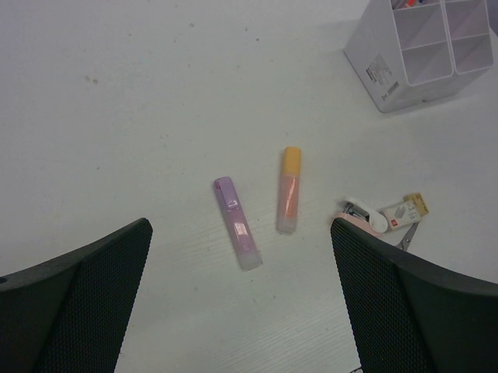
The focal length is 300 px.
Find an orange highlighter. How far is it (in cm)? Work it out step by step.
Pixel: (291, 166)
Edges: (286, 232), (292, 147)
Size in pixels = sqrt((292 - 286)^2 + (232 - 147)^2) = 85 px
True size: about 11.6 cm
Depth = focal length * true size / size in pixels = 300 * 11.6 / 85 = 40.9 cm
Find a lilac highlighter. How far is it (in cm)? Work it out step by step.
Pixel: (246, 250)
Edges: (221, 178), (253, 268)
Size in pixels = sqrt((253 - 221)^2 + (268 - 178)^2) = 96 px
True size: about 11.6 cm
Depth = focal length * true size / size in pixels = 300 * 11.6 / 96 = 36.2 cm
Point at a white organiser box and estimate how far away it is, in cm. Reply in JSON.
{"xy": [415, 54], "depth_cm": 44.9}
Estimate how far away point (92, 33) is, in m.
0.440
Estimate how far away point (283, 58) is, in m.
0.495
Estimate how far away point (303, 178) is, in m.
0.420
